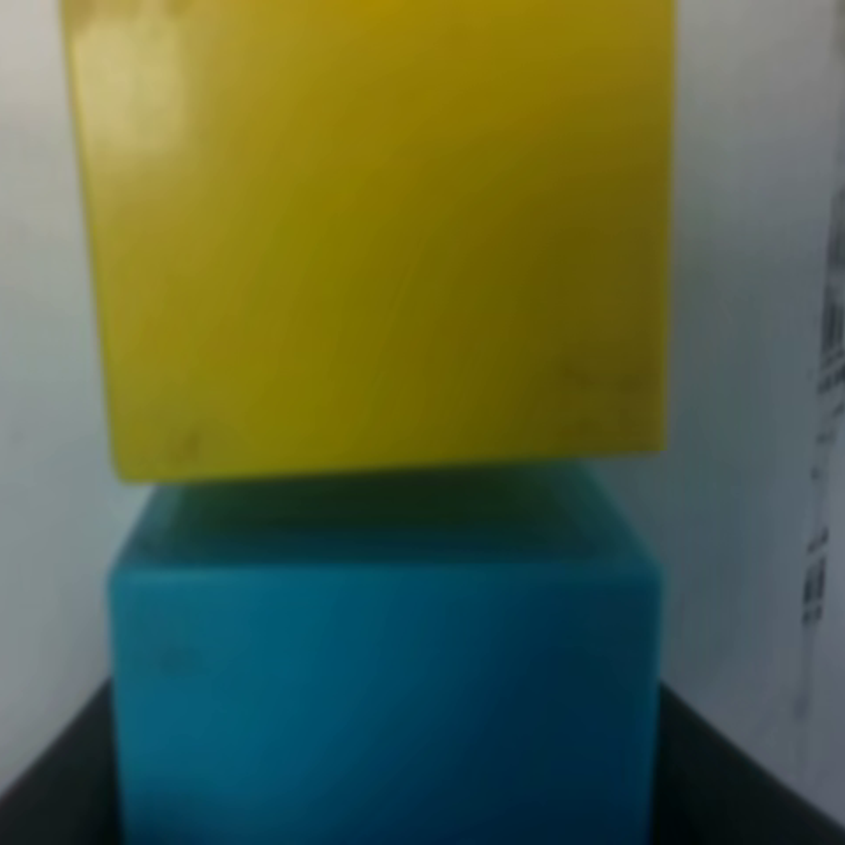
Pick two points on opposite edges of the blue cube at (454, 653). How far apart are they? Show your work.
Real size ≈ 4.2 cm
Endpoints: (113, 653), (657, 653)
Size in the image = 657 - 113 = 544 px
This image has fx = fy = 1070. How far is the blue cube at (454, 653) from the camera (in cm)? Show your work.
Distance = focal length * real size / size in the image = 1070 * 4.2 / 544 = 8.3 cm
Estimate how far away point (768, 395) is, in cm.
11.2
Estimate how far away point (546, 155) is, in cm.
7.2
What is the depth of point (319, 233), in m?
0.073
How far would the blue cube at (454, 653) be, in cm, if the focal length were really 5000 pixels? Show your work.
Distance = focal length * real size / size in the image = 5000 * 4.2 / 544 = 38.6 cm
